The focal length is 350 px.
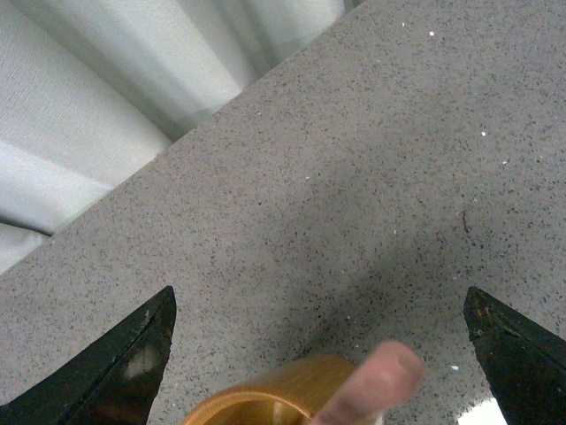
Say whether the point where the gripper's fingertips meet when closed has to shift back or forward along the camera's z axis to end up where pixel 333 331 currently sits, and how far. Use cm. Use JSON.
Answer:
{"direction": "forward", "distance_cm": 15.9}

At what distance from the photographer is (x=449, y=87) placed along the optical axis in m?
0.28

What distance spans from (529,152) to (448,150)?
0.174ft

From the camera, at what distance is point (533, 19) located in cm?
27.5

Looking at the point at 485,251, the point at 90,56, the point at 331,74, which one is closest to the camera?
the point at 485,251

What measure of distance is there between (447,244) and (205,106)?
0.863 ft

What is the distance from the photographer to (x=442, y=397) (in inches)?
8.95

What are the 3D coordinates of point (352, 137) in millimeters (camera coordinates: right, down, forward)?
(58, -67, 296)

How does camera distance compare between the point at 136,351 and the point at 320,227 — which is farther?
the point at 320,227

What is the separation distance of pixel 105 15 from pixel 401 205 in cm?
26.1

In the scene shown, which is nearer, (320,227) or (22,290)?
(320,227)

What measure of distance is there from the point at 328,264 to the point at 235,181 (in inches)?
4.48

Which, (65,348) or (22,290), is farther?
(22,290)

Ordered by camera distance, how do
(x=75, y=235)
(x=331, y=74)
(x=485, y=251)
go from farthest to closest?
1. (x=75, y=235)
2. (x=331, y=74)
3. (x=485, y=251)

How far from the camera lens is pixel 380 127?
0.956 feet

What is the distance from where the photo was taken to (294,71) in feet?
1.09

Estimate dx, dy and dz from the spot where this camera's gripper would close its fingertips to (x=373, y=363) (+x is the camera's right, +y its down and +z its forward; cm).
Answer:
(0.7, 0.1, -4.5)

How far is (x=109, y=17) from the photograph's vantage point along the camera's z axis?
25.7 centimetres

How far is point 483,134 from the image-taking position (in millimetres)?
263

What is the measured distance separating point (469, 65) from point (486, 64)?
0.01 m

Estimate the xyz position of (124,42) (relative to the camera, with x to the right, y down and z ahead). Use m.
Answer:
(-0.128, -0.140, 0.282)

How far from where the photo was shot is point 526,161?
0.816ft

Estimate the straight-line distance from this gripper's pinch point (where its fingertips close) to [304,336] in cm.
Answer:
17.7

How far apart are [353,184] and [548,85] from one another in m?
0.16

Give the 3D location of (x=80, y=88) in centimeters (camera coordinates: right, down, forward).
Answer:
(-15.8, -10.0, 27.2)

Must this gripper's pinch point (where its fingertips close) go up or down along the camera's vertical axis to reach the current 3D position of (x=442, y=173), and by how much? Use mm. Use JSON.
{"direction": "up", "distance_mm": 56}

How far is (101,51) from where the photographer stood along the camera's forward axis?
0.919 ft
